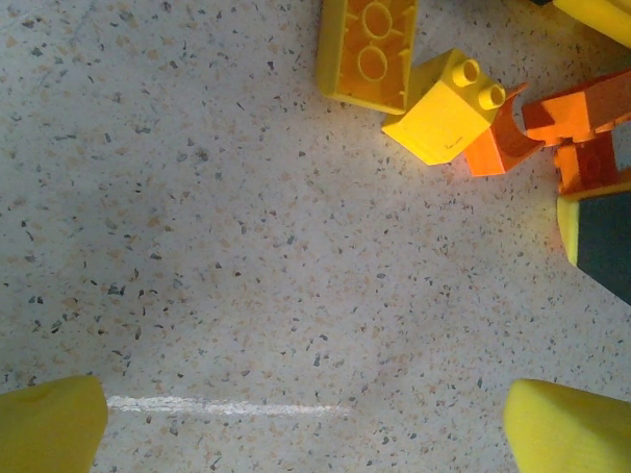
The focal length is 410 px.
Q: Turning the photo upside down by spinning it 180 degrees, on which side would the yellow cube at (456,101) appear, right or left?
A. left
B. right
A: A.
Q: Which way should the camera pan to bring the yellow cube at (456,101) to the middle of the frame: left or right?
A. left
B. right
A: B.
